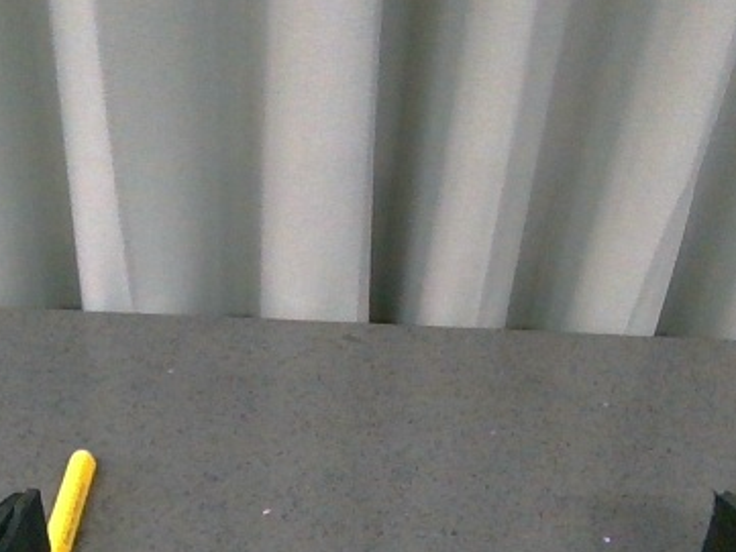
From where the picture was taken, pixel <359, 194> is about 61.6 centimeters away.
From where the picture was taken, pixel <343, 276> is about 64.4 centimeters away.
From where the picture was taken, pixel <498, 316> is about 68.9 centimeters away.
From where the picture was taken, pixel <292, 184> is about 61.1 centimeters away.
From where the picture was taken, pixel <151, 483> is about 47.0 centimeters away.
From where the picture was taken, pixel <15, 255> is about 65.3 centimeters away.
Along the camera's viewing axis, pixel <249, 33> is 58.3 centimeters out.
